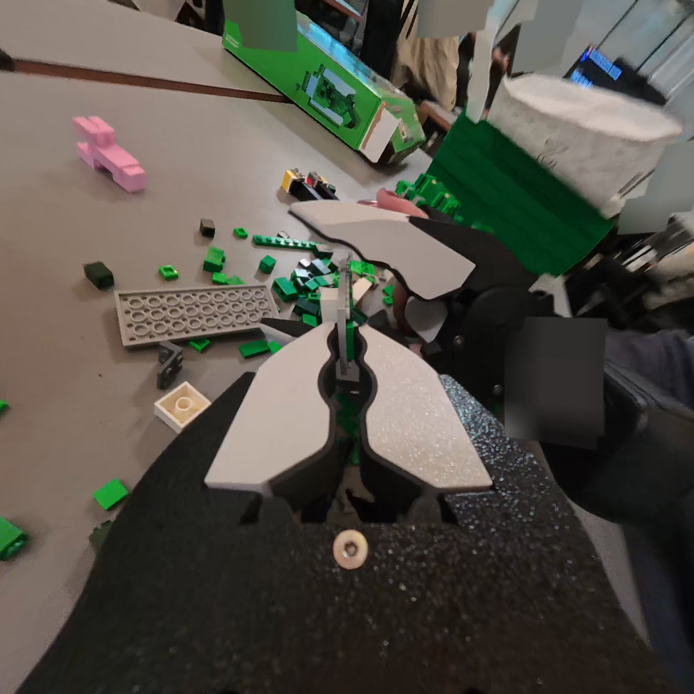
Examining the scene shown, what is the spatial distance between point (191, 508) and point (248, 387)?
0.120 ft

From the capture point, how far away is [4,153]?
171 mm

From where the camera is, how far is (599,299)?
2232 millimetres

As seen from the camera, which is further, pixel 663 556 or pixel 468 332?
pixel 663 556

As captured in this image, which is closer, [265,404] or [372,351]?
[265,404]

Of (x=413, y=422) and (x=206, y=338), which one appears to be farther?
(x=206, y=338)

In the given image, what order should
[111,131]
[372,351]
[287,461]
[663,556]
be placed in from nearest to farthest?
[287,461] → [372,351] → [111,131] → [663,556]

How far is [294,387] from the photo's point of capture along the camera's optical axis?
0.295 feet

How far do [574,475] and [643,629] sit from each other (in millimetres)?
207

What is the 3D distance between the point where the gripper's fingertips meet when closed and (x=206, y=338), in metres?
0.081

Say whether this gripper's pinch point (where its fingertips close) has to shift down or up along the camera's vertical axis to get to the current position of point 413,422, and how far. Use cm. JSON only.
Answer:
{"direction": "down", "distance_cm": 2.9}

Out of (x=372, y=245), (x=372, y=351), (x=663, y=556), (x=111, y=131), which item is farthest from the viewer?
(x=663, y=556)

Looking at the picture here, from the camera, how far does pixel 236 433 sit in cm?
7.4

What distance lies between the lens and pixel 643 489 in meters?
0.087

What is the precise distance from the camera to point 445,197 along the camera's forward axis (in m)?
0.328

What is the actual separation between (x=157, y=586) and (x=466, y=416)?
2.90 inches

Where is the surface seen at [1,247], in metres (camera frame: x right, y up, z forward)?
(-0.168, 0.049, 0.142)

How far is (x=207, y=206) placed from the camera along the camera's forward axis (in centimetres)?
23.0

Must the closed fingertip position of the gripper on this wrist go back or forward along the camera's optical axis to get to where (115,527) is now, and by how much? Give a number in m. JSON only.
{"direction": "back", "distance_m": 0.088}

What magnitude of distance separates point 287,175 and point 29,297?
0.759ft

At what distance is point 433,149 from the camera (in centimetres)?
162.8

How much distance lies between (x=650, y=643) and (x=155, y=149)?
0.503 meters

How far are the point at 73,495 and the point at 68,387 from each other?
0.045 metres

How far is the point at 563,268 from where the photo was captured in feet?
1.592

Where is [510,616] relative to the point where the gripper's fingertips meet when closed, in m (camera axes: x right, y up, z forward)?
(0.024, -0.048, -0.101)

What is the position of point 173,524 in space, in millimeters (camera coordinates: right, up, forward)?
(-33, -34, 56)

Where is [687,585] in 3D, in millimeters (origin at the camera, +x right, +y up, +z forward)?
(233, -163, 199)
